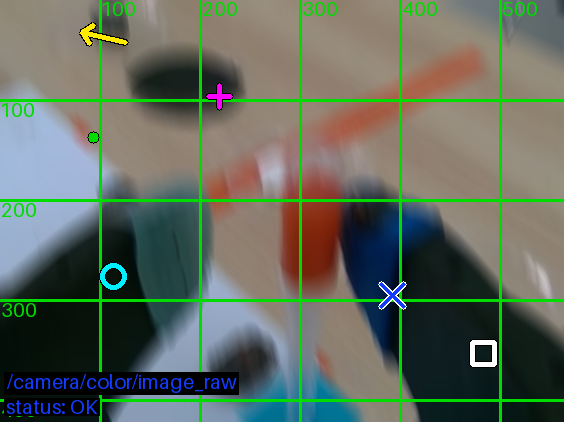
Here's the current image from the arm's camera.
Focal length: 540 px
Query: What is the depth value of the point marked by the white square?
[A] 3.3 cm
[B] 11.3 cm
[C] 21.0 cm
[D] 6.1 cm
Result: D
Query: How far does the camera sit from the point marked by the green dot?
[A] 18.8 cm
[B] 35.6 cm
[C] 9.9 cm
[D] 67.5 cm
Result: B
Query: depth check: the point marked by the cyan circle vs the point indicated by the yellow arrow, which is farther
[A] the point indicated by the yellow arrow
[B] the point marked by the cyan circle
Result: A
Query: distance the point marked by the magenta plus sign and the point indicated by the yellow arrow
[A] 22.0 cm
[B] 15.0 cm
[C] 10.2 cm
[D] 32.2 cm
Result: B
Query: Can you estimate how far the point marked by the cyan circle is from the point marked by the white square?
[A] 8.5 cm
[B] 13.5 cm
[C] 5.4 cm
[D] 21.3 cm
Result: C
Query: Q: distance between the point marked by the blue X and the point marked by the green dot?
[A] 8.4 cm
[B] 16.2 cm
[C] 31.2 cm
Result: C
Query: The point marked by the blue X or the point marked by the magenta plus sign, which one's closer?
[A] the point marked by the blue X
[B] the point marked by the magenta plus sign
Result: A
